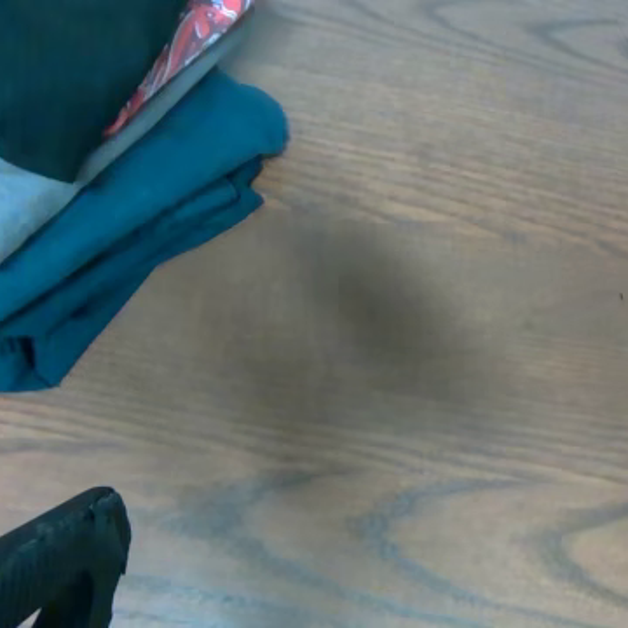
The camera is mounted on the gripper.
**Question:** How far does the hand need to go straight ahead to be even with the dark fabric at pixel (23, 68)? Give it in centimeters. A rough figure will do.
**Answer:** 20 cm or so.

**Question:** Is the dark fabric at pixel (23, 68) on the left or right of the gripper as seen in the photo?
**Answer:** Left, judging by the image.

